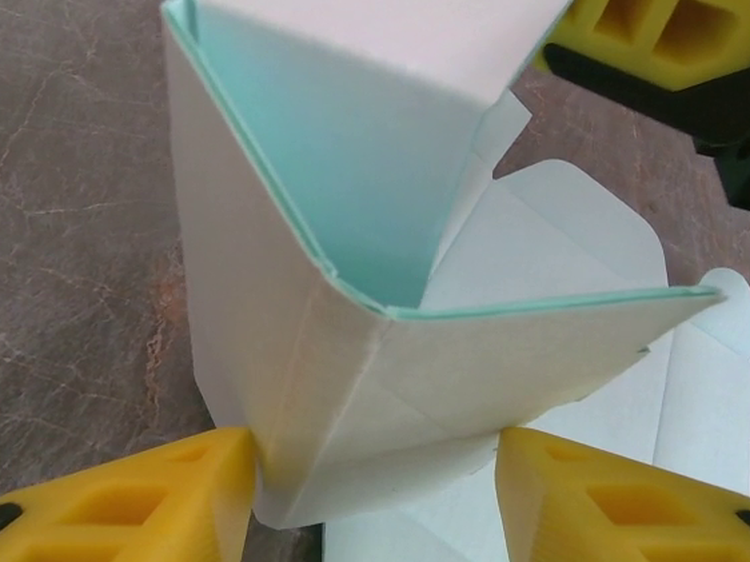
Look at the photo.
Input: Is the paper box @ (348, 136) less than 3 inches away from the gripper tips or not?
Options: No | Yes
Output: Yes
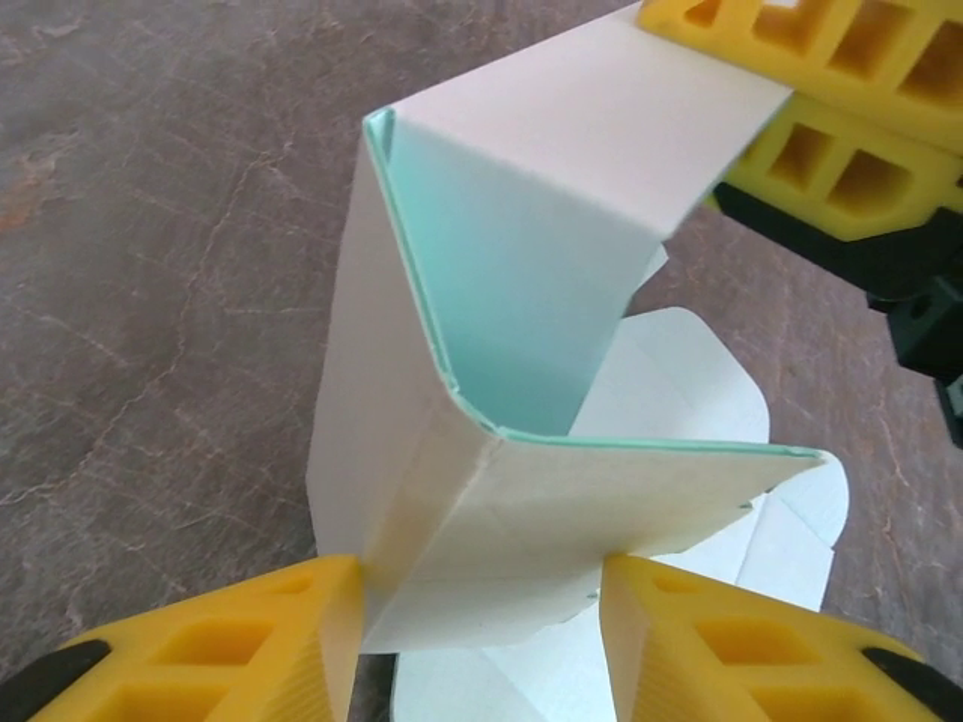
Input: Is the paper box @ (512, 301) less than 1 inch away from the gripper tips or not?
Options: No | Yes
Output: No
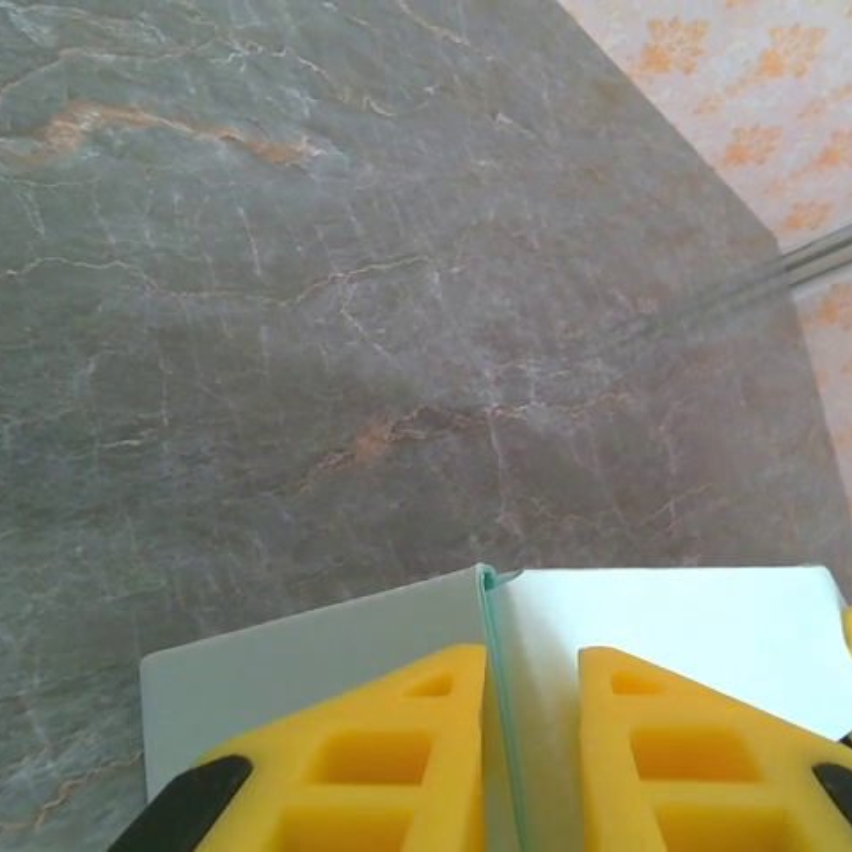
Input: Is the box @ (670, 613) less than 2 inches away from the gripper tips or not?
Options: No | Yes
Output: Yes
